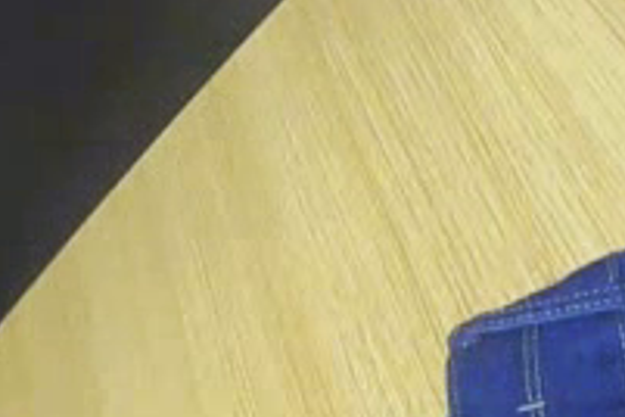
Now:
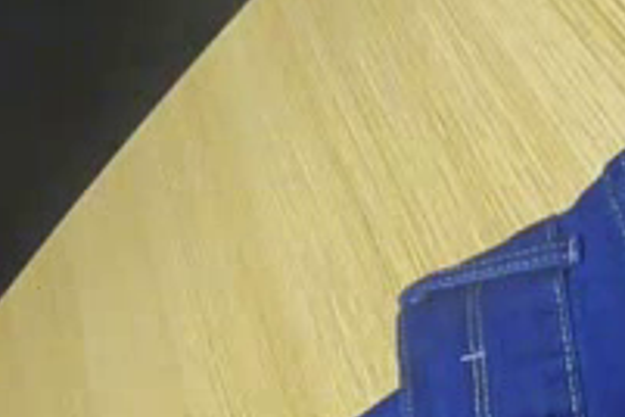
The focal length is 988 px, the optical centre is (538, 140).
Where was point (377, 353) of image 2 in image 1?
[415, 387]
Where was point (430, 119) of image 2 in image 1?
[474, 142]
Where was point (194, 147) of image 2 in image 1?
[216, 163]
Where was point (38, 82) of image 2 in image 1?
[53, 92]
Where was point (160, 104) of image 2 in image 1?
[179, 116]
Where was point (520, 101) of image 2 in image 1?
[570, 125]
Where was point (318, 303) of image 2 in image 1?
[349, 330]
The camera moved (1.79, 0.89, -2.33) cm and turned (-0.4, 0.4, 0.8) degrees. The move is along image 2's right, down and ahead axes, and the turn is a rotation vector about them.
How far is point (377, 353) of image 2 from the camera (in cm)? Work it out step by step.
Same point in image 1: (415, 387)
Lens distortion: too large to triangulate
Depth by eye ≈ 39.7 cm
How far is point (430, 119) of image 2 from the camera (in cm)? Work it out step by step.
Same point in image 1: (474, 142)
Lens distortion: small
With the camera's turn undone = (474, 142) rotated by (0.4, -0.4, -0.8) degrees = (467, 136)
Parallax in x = 467 - 430 = 37 px
Pixels from centre = 467 - 538 = -71 px
Depth = (focal length * move right - pixels from centre * move ahead) / parallax = (988 * 1.79 - (-71) * (-2.33)) / 37 = (1768.52 - 165.43) / 37 = 1603.09 / 37 = 43.3 cm
